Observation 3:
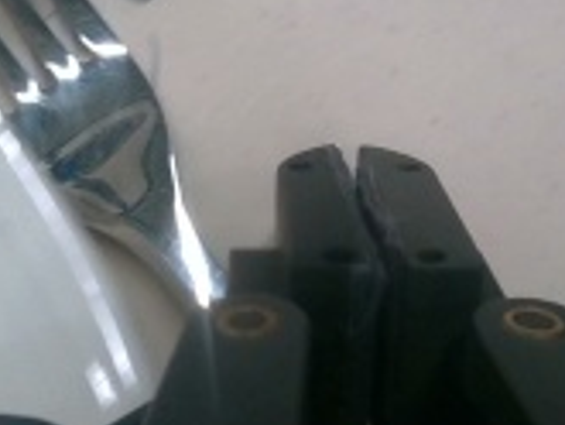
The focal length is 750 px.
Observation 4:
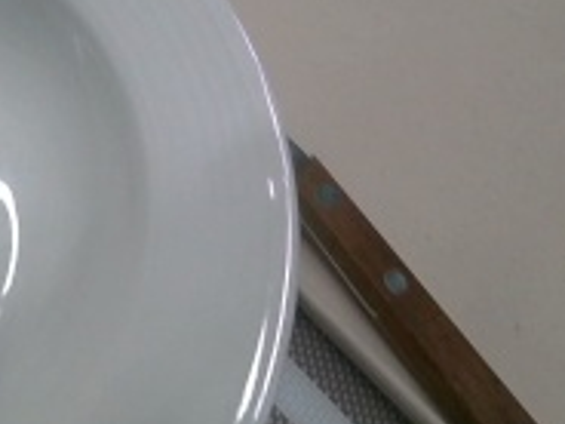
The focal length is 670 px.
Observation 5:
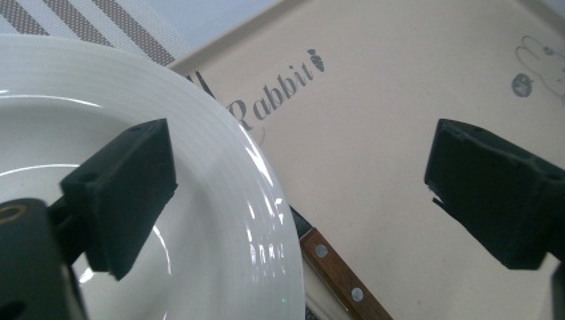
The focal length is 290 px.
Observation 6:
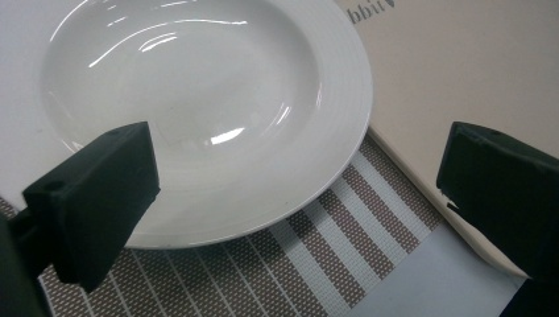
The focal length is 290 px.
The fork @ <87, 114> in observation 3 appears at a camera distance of 4.3 in.
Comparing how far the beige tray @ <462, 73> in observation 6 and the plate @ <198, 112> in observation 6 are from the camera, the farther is the beige tray.
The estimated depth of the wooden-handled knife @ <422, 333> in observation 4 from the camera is 6.5 in.
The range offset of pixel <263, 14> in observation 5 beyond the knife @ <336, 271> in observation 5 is 2.5 in.
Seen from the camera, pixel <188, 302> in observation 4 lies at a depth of 5.2 in.
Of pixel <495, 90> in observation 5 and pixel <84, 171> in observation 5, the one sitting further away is pixel <495, 90> in observation 5.
